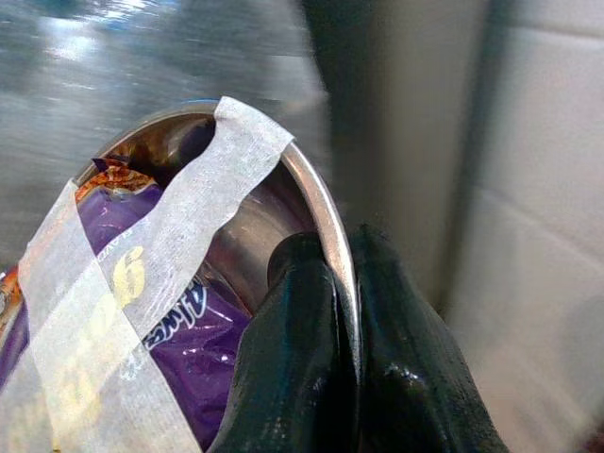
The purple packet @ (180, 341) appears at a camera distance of 9.8cm.
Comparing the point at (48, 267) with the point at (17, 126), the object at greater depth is the point at (17, 126).
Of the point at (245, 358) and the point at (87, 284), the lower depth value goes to the point at (245, 358).
